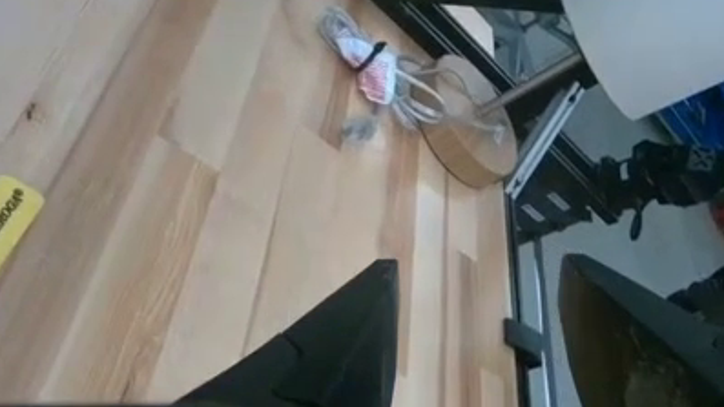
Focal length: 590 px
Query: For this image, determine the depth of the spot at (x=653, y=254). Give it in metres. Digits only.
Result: 3.450
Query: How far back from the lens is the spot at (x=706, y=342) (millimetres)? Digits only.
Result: 67
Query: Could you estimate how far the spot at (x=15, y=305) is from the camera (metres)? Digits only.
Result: 0.272
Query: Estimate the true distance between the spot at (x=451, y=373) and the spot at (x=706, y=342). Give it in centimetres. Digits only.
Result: 41.0
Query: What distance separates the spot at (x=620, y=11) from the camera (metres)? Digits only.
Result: 0.444
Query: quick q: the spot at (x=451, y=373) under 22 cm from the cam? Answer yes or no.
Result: no
